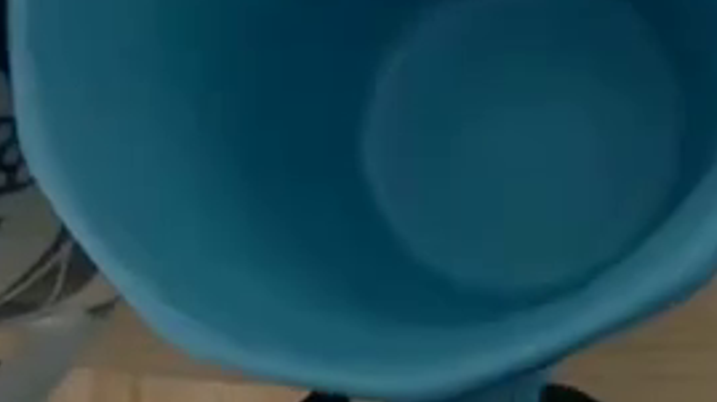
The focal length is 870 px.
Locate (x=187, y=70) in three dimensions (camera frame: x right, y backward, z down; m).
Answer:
(-0.020, -0.104, -0.015)

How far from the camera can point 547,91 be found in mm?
126

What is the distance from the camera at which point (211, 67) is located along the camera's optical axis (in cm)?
10.7

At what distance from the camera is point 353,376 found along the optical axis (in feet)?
0.232

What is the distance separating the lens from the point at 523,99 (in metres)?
0.126

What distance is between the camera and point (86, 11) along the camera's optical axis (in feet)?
0.303

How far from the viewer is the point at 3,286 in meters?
0.122

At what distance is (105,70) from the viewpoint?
93 mm

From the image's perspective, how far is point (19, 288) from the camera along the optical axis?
12.7 cm

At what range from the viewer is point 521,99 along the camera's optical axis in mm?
127
